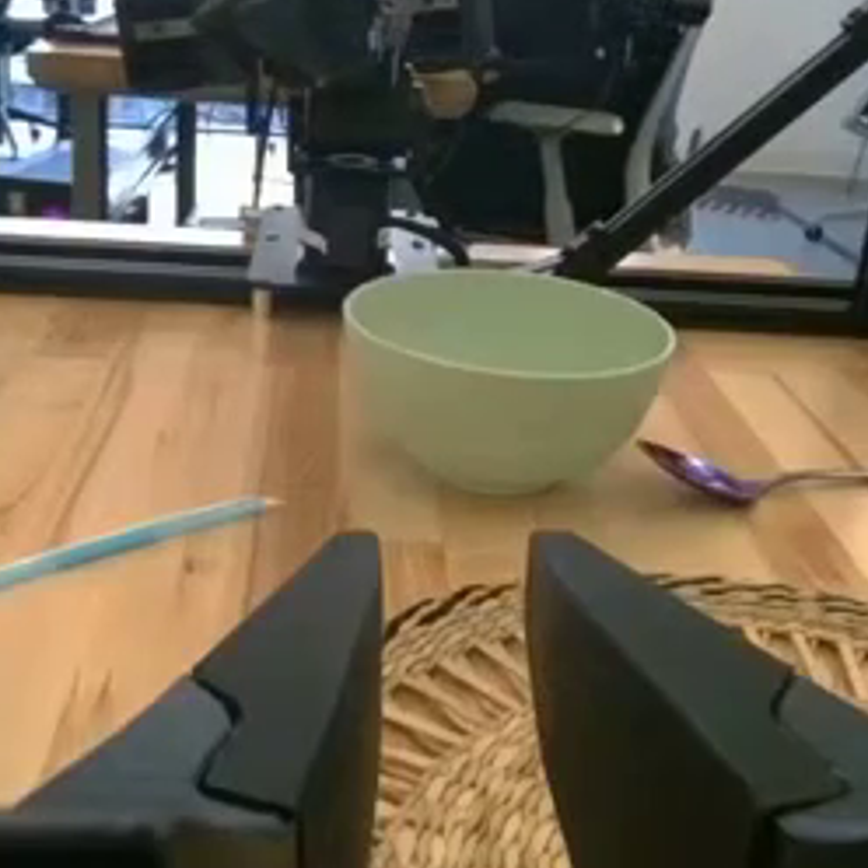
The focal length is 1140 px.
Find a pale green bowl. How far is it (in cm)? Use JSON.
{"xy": [463, 369], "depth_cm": 47.4}
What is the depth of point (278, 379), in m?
0.65
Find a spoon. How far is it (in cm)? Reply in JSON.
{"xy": [705, 474], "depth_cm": 54.3}
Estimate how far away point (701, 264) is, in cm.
89.3
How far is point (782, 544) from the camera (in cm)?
50.5
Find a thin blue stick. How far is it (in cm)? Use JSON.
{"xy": [236, 509], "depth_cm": 50.3}
